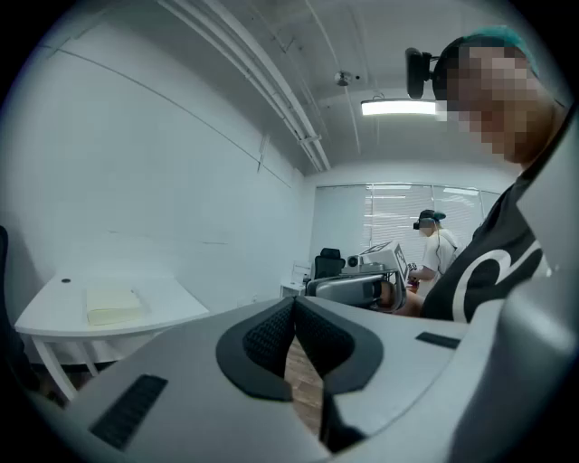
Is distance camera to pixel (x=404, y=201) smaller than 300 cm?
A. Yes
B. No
A. Yes
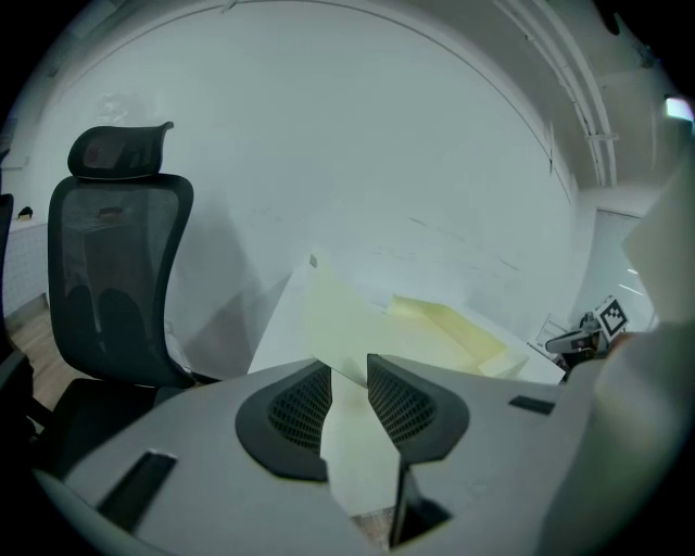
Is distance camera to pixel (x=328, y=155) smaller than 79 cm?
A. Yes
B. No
A. Yes
